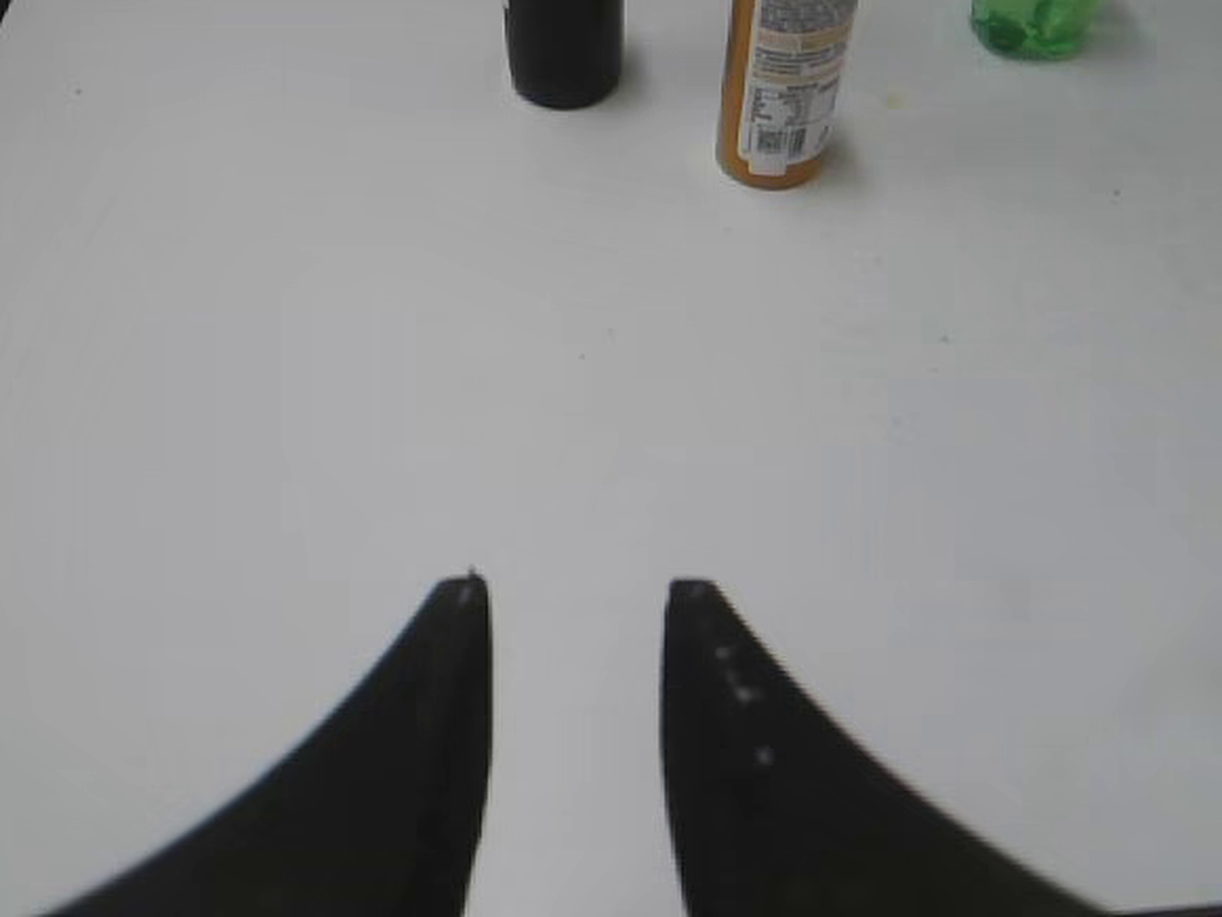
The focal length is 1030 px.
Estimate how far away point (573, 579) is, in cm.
36.4
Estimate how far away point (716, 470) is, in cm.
38.9
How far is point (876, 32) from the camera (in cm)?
55.7
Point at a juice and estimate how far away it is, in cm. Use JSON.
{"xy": [798, 38], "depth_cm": 41.9}
